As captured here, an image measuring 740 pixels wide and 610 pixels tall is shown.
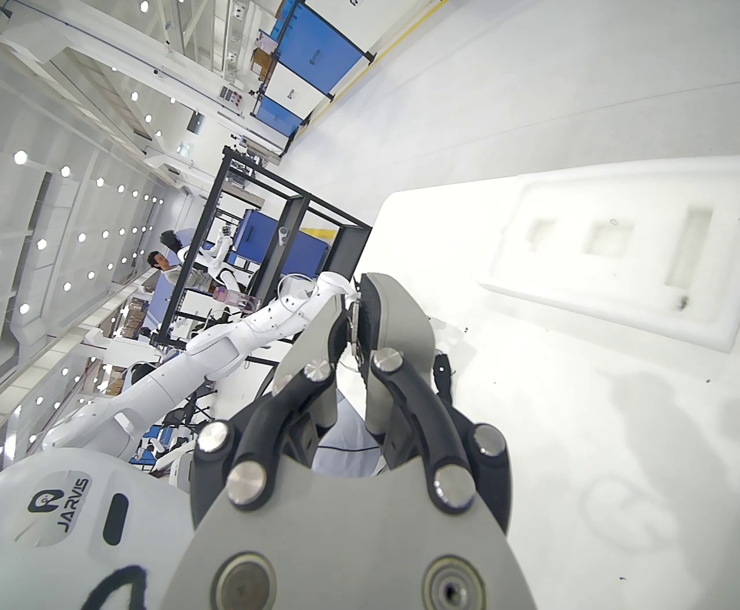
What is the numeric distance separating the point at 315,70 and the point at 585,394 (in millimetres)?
4937

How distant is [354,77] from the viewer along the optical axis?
3849 millimetres

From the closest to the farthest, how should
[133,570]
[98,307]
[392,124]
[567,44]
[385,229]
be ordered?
[133,570] → [385,229] → [567,44] → [392,124] → [98,307]

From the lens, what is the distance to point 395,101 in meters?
2.499

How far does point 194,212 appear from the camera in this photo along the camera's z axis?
5812 mm

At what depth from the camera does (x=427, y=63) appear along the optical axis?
7.304ft

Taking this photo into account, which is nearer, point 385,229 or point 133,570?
point 133,570

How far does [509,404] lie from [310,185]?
158.06 inches

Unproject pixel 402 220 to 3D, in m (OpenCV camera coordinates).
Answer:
(0.121, -0.212, 0.800)

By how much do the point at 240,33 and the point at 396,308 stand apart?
239.10 inches

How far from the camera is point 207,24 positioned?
425.3 centimetres

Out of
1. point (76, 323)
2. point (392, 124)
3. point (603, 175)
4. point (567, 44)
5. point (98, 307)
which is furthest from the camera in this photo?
point (98, 307)

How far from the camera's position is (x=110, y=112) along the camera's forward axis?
425.3 centimetres

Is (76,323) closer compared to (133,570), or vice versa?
(133,570)

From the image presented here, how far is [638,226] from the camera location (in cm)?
31.3

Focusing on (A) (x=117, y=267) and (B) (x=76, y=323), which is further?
(A) (x=117, y=267)

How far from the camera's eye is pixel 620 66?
92.7 cm

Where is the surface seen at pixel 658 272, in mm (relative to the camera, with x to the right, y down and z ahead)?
(339, -24, 284)

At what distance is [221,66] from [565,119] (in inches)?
257.83

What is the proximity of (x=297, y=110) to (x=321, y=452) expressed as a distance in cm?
560.8

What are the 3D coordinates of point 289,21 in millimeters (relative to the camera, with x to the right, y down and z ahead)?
(-868, -3365, 3189)

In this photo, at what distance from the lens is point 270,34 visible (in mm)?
3463

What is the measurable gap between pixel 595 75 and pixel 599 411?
1419mm
